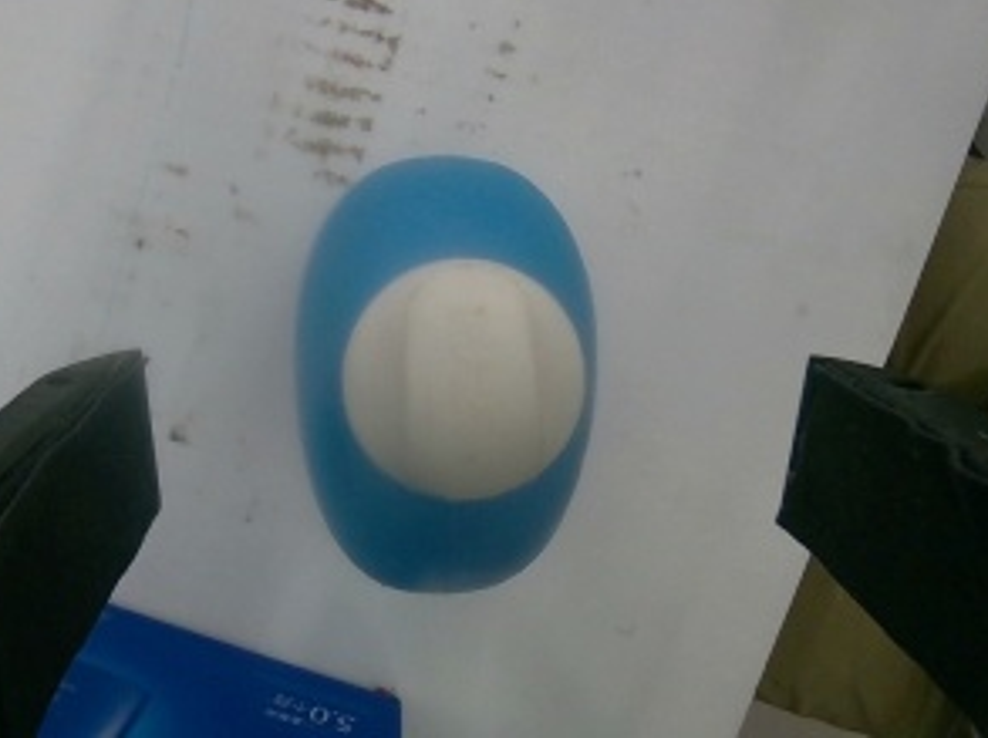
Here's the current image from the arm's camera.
the white cap width estimate ... 3.2 cm.
camera depth of the white cap ... 9.0 cm.
